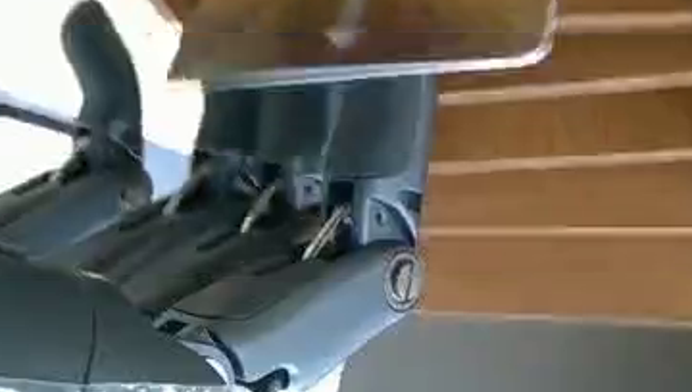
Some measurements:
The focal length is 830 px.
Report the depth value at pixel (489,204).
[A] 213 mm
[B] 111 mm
A
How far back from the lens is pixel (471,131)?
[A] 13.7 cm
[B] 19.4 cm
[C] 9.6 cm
B
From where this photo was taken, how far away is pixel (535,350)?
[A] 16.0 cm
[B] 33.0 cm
B
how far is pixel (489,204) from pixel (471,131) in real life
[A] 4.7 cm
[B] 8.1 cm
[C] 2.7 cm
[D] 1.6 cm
C
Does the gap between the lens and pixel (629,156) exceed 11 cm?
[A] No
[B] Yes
B
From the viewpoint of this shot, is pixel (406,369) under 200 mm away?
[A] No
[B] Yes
A
